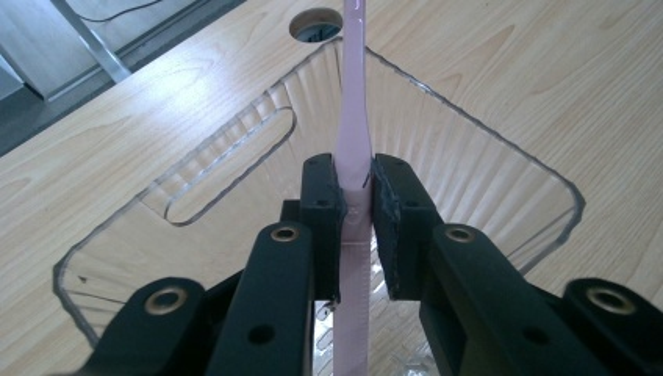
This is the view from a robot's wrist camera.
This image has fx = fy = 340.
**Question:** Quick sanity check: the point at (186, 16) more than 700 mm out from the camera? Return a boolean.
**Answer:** true

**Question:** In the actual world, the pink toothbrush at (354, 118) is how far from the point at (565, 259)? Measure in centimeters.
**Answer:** Roughly 15.6 cm in a straight line.

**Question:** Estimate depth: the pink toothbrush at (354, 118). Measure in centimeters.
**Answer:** Somewhere near 9.9 cm.

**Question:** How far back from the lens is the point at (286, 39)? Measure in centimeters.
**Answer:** Roughly 29.7 cm.

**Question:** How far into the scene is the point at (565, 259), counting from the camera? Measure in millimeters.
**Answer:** Roughly 181 mm.

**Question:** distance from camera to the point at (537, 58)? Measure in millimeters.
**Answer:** The point at (537, 58) sits about 253 mm away.

